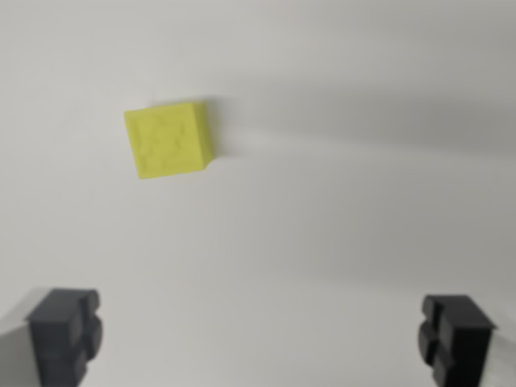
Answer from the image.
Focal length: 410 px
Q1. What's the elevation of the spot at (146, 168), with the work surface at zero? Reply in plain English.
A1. It's 5.3 centimeters up.

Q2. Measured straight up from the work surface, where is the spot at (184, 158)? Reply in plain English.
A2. Its height is 5.2 centimeters.

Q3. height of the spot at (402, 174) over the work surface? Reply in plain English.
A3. Its height is 0.0 centimeters.

